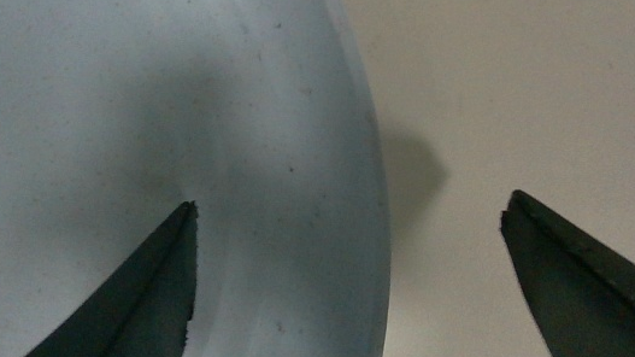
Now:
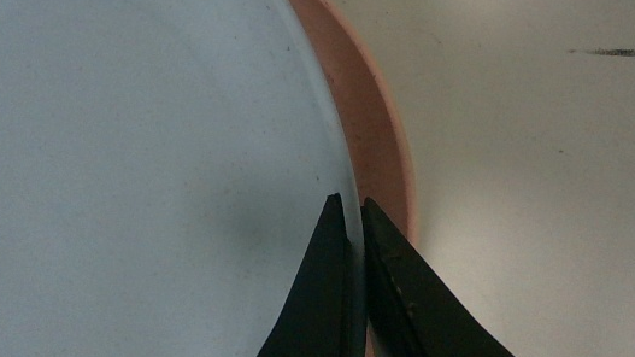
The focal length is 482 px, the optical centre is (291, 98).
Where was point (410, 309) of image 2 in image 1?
on the gripper
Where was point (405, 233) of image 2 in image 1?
on the gripper
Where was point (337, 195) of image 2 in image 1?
on the gripper
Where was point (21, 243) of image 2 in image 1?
out of view
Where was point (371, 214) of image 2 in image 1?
on the gripper
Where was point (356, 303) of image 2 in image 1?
on the gripper
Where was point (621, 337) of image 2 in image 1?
out of view
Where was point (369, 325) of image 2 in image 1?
on the gripper
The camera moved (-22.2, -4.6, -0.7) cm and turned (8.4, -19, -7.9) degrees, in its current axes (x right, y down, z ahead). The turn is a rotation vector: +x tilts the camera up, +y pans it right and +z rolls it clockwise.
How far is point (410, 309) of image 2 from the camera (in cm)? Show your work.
Match in image 1: it moves with the camera, so can't triangulate
Estimated depth ≈ 7.0 cm
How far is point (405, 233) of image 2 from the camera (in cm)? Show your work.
Match in image 1: it moves with the camera, so can't triangulate
Estimated depth ≈ 14.6 cm
